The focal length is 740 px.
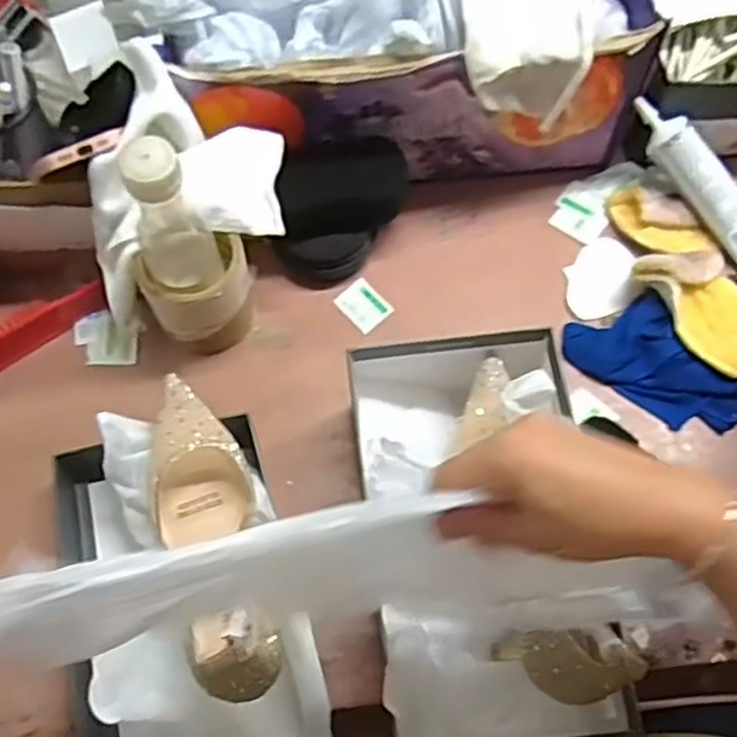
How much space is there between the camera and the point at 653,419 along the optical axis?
2.059ft

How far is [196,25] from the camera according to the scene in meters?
0.635

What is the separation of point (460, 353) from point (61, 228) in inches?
13.94

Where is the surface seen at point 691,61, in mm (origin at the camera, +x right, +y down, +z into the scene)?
(284, -257, 723)

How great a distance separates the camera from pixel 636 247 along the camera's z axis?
702 millimetres

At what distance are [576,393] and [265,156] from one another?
12.71 inches

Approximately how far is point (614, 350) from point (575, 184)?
0.180 m

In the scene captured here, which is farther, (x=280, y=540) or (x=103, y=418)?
(x=103, y=418)

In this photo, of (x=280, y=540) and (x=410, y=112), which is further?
(x=410, y=112)

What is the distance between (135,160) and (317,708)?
15.13 inches

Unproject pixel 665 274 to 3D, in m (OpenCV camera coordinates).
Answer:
(0.245, -0.069, 0.643)

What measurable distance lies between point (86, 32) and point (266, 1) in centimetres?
18.3

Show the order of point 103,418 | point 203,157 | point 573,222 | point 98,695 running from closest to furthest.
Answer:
point 98,695, point 103,418, point 203,157, point 573,222

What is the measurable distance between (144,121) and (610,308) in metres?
0.409

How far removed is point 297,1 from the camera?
643 millimetres

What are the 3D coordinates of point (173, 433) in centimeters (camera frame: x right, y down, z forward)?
(-14.6, 5.3, 55.2)

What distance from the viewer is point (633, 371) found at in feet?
2.081

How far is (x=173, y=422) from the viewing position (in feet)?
1.828

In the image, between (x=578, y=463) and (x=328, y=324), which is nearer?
(x=578, y=463)

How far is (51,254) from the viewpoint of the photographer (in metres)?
0.697

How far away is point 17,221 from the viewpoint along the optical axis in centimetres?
64.0

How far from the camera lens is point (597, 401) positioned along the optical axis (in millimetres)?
634

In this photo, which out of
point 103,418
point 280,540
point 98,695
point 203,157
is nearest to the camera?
point 280,540
